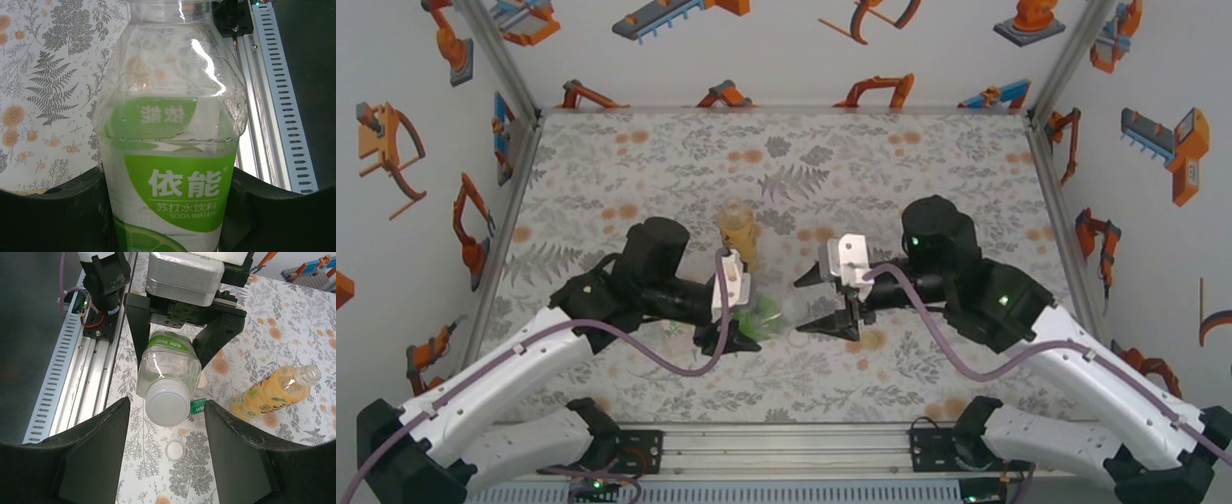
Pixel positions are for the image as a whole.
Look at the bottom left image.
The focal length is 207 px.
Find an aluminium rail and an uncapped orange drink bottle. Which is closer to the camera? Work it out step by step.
Aluminium rail: at (68, 373), depth ~ 43.9 cm
Uncapped orange drink bottle: at (273, 389), depth ~ 33.4 cm
Compare the depths: 33.4 < 43.9
Answer: uncapped orange drink bottle
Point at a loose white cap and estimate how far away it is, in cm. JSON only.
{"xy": [175, 449], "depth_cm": 42.0}
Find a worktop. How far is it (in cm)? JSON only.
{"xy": [294, 315], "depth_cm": 64.5}
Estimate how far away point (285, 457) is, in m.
0.047
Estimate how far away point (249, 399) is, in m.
0.398
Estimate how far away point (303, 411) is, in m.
0.515
